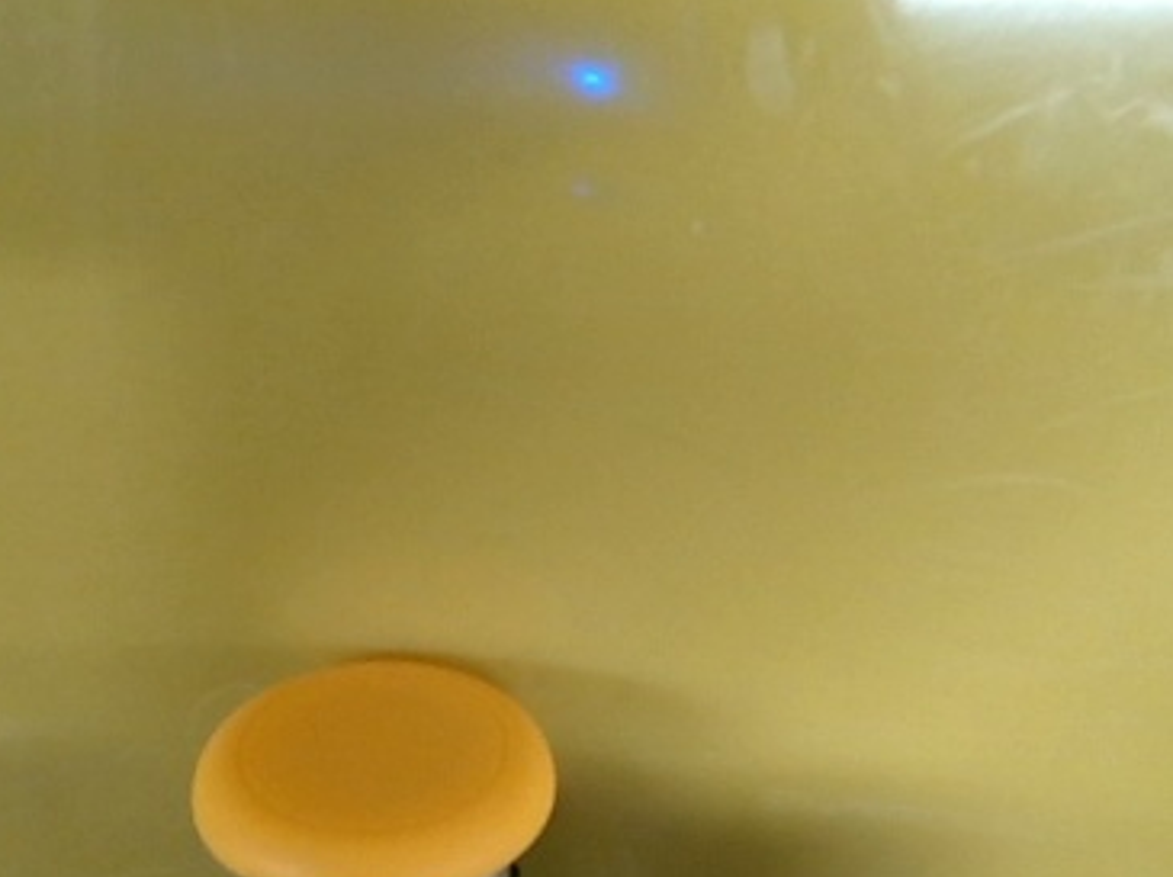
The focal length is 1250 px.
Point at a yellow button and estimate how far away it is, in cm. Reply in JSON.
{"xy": [374, 785], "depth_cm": 13.2}
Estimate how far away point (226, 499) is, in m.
0.143
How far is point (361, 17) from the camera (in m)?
0.120
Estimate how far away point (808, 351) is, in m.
0.129
